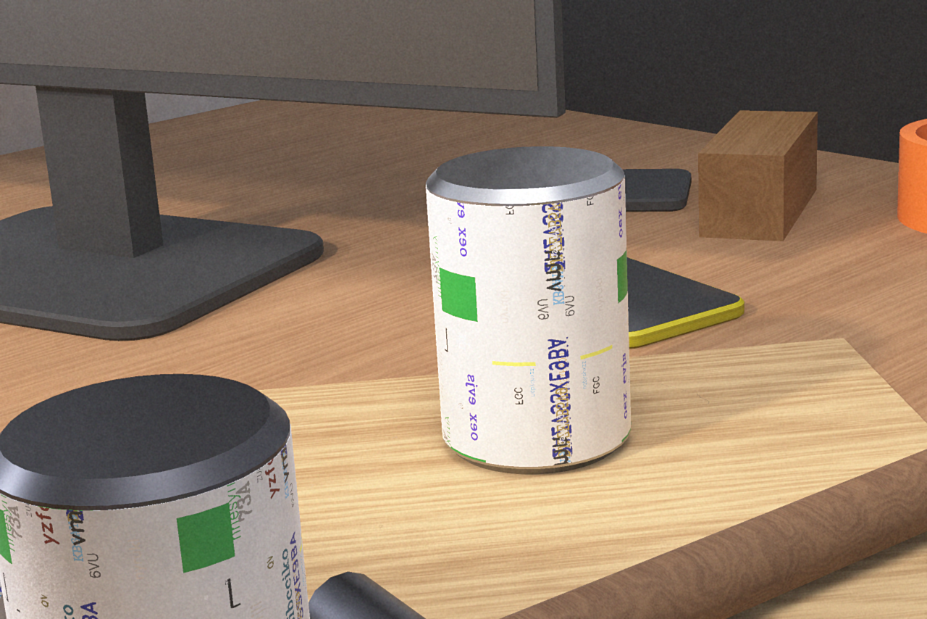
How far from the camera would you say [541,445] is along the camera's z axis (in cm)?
59.2

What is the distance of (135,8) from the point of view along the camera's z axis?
807 millimetres

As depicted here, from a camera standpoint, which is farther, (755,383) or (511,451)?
(755,383)

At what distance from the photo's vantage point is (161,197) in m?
1.040

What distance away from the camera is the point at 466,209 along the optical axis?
57.1 cm

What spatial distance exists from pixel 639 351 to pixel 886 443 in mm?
143

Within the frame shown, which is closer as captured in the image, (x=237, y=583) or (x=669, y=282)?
(x=237, y=583)

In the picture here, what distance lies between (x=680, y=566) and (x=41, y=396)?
347mm

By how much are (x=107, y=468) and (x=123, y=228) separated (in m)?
0.564

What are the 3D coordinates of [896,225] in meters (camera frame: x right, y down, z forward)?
(0.239, -0.047, 0.886)

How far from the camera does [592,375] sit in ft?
1.936

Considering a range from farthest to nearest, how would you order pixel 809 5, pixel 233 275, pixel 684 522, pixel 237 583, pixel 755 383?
pixel 809 5
pixel 233 275
pixel 755 383
pixel 684 522
pixel 237 583

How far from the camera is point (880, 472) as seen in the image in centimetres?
52.6

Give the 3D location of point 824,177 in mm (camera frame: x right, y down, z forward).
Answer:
(224, -82, 993)

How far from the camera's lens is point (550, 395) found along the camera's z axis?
58.6 centimetres

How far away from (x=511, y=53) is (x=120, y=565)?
42.9cm

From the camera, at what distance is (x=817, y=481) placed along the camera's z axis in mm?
581
